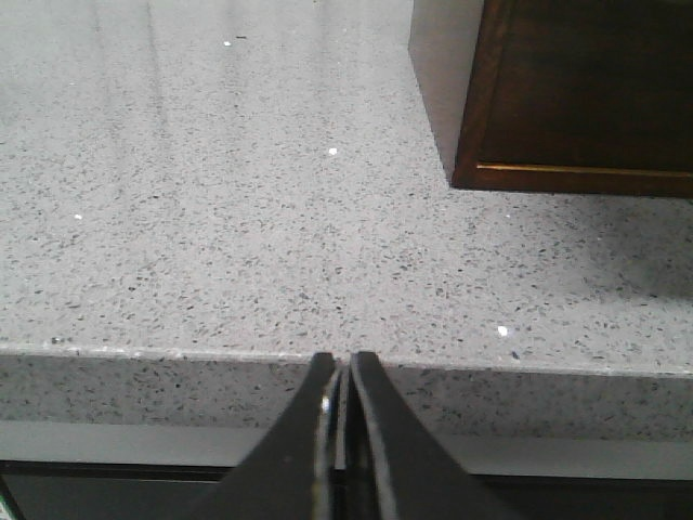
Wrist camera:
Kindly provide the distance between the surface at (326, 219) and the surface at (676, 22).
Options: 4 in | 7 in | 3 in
7 in
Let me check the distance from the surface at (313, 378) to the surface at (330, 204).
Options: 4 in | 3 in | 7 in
7 in
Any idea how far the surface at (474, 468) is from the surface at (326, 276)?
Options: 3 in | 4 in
4 in
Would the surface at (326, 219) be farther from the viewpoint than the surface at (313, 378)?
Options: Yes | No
Yes
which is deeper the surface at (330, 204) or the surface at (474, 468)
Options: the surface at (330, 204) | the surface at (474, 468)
the surface at (330, 204)
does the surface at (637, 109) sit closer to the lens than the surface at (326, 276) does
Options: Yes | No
No
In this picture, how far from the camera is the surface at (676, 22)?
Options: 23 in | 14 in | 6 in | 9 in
9 in
